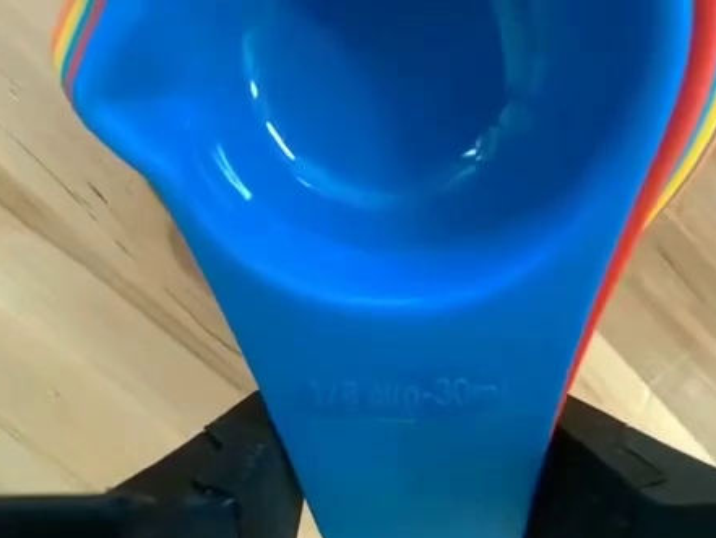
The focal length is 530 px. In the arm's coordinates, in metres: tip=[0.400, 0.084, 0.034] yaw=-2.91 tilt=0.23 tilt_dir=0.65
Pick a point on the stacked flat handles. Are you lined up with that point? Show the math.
Stacked flat handles: at (312, 472)
Going straight down, the gripper lands at: (406, 382)
Gap right in the image ≈ -0.010 m
Gap up in the image ≈ 0.006 m (measured parallel to the ground, though from here the point appears below the landing spot)
Image right, in the arm's axes = (cos(yaw), sin(yaw)) = (cos(-2.91), sin(-2.91)) = (-0.973, -0.230)
Image up, in the arm's axes = (-sin(yaw), cos(yaw)) = (0.230, -0.973)
Move = gap right × image right + gap up × image up = -0.010 × (-0.973, -0.230) + 0.006 × (0.230, -0.973) = (0.011, -0.004) m
Goal = tip + move = (0.400, 0.084) + (0.011, -0.004) = (0.411, 0.080) m
Distance to move = √(0.011² + (-0.004)²) = 0.012 m
Lined up (within 0.02 m)? 0.012 < 0.02, so yes
